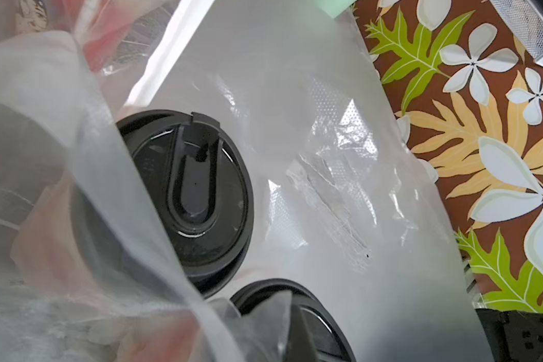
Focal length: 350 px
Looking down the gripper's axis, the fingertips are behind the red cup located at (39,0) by 0.160 m.
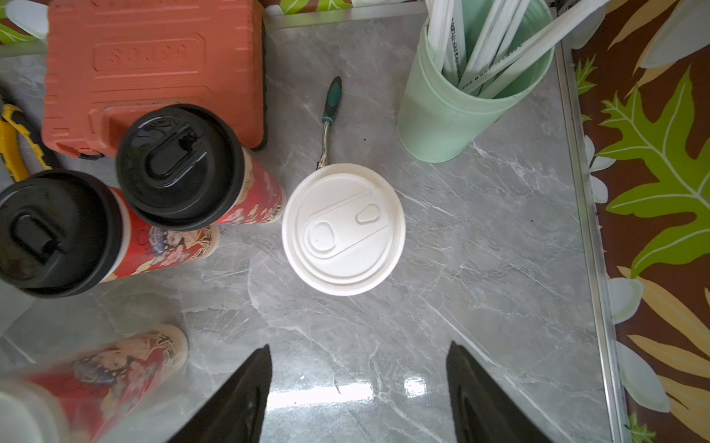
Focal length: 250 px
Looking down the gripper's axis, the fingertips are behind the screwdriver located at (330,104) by 0.307 m.
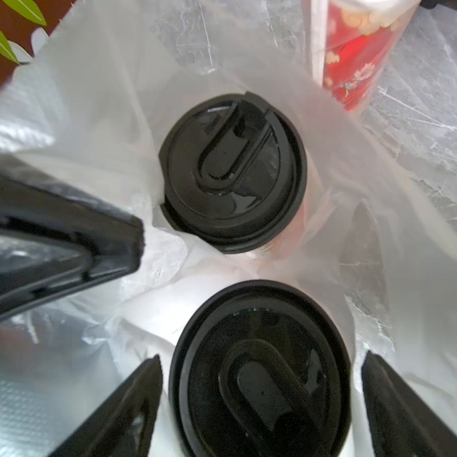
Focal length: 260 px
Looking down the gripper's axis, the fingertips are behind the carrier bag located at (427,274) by 0.171 m.
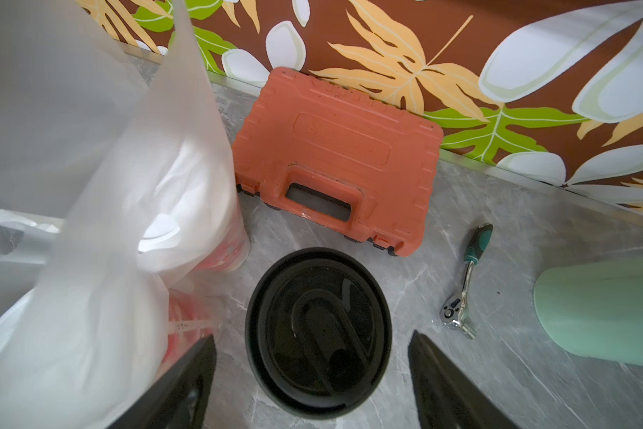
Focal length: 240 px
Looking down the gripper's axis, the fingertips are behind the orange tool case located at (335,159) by 0.247 m.
